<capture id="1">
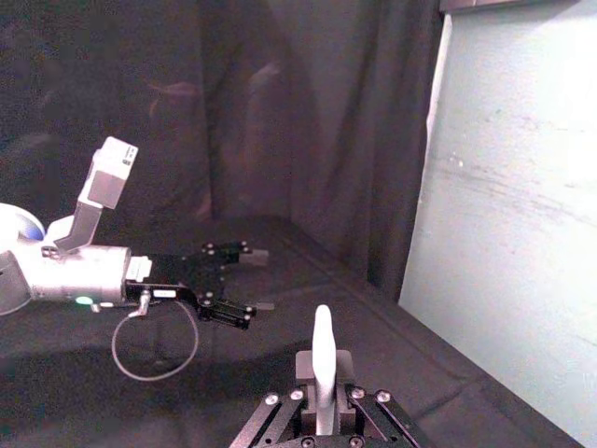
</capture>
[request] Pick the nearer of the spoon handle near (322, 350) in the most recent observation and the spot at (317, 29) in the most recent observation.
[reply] The spoon handle near (322, 350) in the most recent observation
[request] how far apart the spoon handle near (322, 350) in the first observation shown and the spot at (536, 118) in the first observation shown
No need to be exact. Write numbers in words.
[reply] Seventy centimetres
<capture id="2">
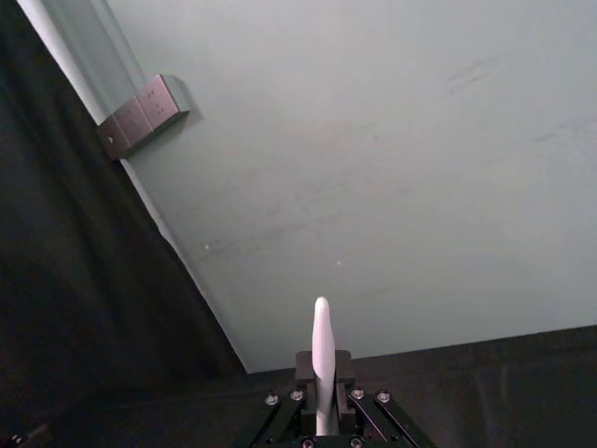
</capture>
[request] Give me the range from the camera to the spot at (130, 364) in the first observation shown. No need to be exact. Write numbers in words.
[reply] Forty-three centimetres
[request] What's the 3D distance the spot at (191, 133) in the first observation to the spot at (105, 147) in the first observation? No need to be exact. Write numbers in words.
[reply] Fifty-two centimetres
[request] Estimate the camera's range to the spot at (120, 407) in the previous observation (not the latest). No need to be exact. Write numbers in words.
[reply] Thirty-seven centimetres
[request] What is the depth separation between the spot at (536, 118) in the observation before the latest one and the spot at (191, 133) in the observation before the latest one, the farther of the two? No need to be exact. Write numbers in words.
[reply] Thirteen centimetres
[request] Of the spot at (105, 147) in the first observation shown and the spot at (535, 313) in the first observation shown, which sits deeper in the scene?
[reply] The spot at (535, 313) in the first observation shown
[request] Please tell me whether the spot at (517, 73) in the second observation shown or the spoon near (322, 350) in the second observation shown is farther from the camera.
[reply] The spot at (517, 73) in the second observation shown
